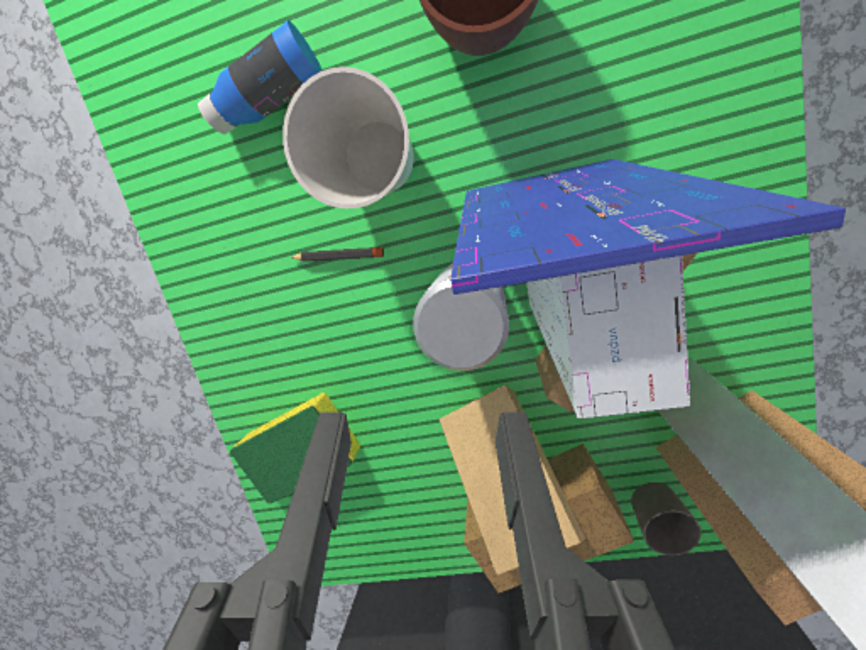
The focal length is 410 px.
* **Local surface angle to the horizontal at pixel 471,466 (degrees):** 39 deg
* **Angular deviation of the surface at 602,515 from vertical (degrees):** 89 deg
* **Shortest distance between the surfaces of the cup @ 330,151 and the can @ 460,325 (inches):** 2.8 in
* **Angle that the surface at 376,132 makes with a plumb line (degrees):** 89 deg
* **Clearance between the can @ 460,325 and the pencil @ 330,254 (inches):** 2.2 in
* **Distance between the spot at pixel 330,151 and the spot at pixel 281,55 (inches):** 3.0 in
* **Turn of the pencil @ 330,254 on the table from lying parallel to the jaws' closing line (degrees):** 4 deg
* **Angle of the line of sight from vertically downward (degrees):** 17 deg
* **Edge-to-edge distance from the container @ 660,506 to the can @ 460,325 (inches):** 9.1 in
